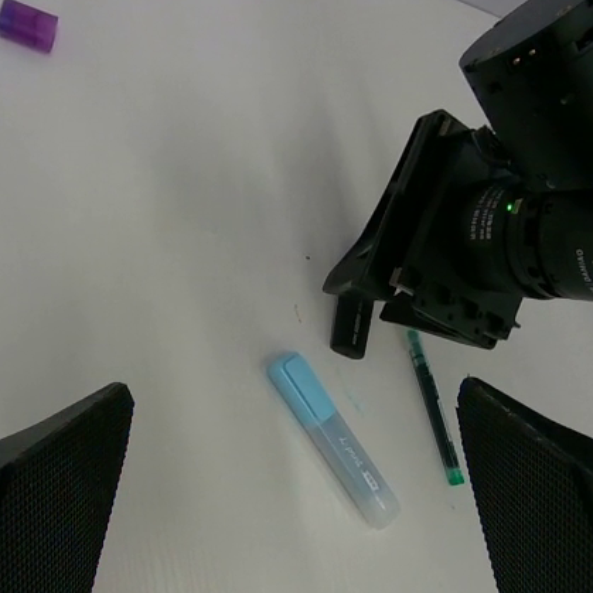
<question>From the camera's angle, does the blue cap near (293, 377) head right if it's pushed away from the purple cap near (26, 24)?
A. no
B. yes</question>
<answer>B</answer>
<question>If the robot was trying to centre the purple cap near (26, 24), did its aim overshoot to the right?
A. no
B. yes</question>
<answer>B</answer>
<question>Once the picture is rotated 180 degrees, which would have the smaller top-origin y pixel value, the blue cap near (293, 377) or the purple cap near (26, 24)?
A. the blue cap
B. the purple cap</question>
<answer>A</answer>
<question>Would a line sliding down from the top of the photo reach the purple cap near (26, 24) before the blue cap near (293, 377)?
A. yes
B. no</question>
<answer>A</answer>
